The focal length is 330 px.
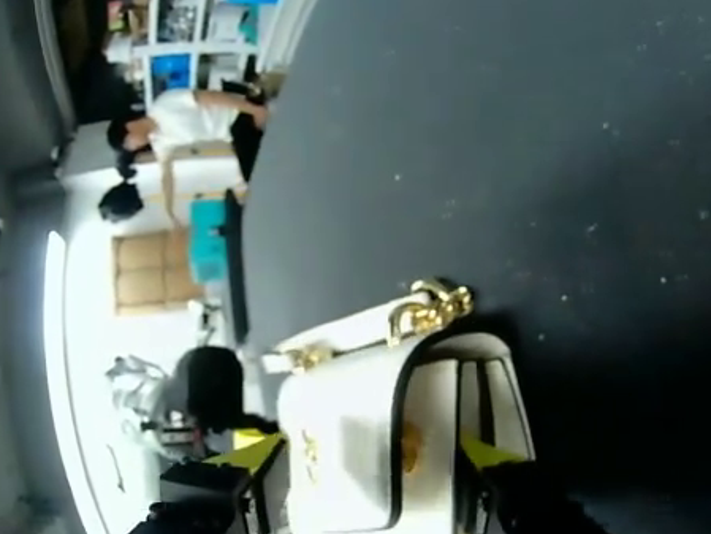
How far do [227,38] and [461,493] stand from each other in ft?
9.901

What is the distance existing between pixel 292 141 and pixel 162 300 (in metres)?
3.017

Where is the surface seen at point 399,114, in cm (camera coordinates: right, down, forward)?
(2.2, -8.0, 16.1)

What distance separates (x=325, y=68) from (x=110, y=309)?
3290mm

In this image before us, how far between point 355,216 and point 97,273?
3481mm

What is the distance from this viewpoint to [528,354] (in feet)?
0.317

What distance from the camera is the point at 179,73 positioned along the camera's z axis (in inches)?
92.62

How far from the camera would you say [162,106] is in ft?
4.832

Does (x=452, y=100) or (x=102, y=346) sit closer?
(x=452, y=100)

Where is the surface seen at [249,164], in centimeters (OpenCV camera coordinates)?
(-60.2, -60.0, 179.8)

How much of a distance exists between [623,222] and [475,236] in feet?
0.189

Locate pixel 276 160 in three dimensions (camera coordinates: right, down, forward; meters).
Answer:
(-0.106, -0.145, 0.431)

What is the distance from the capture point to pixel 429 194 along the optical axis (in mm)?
143

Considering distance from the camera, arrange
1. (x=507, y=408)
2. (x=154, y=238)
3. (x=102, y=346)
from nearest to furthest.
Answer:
(x=507, y=408) → (x=102, y=346) → (x=154, y=238)

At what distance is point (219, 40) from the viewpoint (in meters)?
2.110

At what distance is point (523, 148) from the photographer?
96 millimetres

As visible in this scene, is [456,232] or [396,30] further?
[396,30]

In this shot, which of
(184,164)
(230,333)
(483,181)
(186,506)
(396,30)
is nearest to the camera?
(186,506)

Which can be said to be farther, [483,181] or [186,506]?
[483,181]

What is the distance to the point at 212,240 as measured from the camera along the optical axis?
139.3 centimetres

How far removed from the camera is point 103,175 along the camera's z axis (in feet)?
9.116

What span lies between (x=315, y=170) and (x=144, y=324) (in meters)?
3.101

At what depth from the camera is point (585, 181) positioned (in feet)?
0.252
